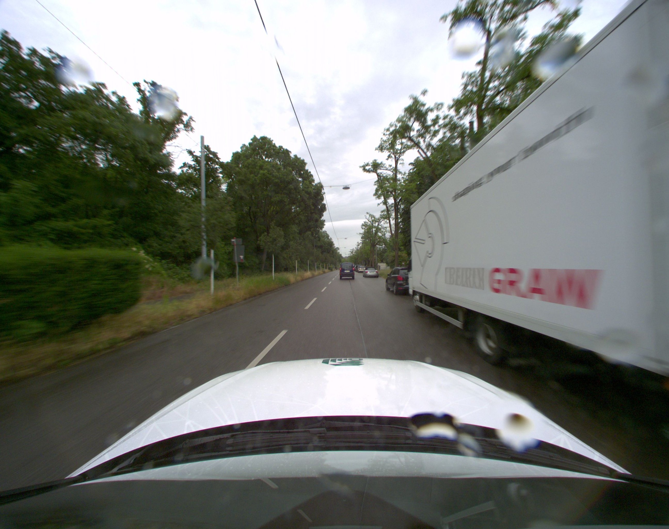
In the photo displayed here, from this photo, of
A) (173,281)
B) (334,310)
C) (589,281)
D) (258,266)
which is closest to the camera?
(589,281)

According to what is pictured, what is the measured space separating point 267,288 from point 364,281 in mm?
9520

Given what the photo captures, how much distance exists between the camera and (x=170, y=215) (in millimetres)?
21176

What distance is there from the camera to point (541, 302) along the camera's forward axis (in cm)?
259

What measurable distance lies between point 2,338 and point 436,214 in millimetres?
8106

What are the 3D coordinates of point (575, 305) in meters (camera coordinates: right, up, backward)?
(2.10, -0.37, -2.22)

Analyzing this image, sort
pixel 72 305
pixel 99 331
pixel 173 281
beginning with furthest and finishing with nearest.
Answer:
pixel 173 281 → pixel 99 331 → pixel 72 305

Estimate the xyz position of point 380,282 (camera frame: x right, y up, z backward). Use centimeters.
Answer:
(352, -165, -2156)

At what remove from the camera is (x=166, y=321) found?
7130mm

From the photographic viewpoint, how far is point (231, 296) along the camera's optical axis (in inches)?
434

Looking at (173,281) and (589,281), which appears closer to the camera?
(589,281)

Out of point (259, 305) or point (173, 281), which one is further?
point (173, 281)

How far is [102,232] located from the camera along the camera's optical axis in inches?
613

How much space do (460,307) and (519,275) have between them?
1901 mm

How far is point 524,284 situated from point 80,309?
726 centimetres

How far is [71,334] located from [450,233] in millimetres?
7648

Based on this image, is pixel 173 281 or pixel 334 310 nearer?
pixel 334 310

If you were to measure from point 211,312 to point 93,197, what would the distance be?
34.7 ft

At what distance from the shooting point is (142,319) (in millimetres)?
6315

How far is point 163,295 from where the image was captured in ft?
26.6

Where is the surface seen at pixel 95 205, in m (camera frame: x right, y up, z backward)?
(-14.48, 3.36, -14.88)

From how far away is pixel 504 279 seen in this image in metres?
3.22

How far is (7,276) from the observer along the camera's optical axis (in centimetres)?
381
